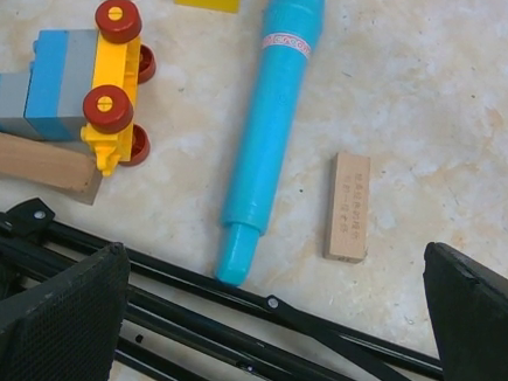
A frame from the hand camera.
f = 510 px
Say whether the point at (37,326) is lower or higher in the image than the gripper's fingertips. lower
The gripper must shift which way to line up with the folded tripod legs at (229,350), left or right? left
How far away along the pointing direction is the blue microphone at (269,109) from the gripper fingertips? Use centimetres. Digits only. 17.8
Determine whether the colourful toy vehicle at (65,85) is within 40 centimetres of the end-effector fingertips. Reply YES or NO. YES
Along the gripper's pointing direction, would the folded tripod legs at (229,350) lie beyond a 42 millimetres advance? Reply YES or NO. NO
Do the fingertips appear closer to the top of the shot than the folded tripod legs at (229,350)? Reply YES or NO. YES
